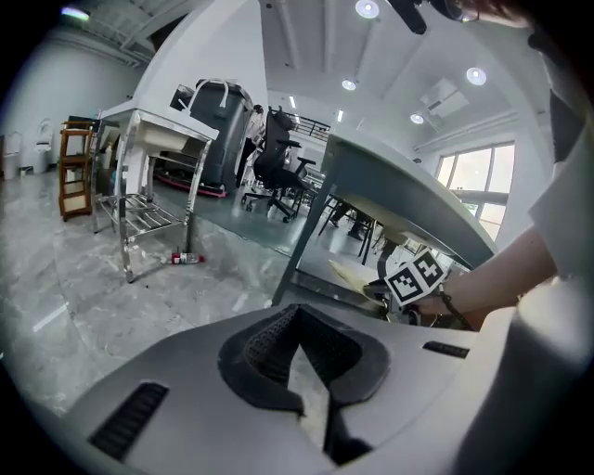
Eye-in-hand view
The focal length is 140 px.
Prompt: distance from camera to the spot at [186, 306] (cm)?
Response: 51.4 cm

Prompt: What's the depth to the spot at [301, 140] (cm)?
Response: 536.5 cm

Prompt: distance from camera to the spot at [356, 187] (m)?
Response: 0.253 m

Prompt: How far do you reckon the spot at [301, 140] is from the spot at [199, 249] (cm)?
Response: 628.0 cm

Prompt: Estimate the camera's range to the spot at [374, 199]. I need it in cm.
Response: 25.4 cm

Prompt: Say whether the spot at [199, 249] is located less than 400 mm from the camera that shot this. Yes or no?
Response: no

